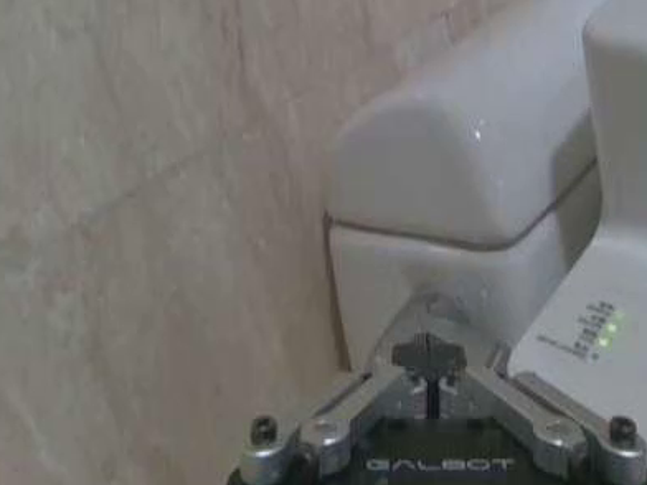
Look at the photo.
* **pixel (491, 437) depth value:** 0.141 m.
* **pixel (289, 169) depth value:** 0.393 m.
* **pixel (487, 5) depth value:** 0.529 m.
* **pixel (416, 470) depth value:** 0.132 m.
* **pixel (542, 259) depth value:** 0.262 m.
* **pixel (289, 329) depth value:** 0.395 m.
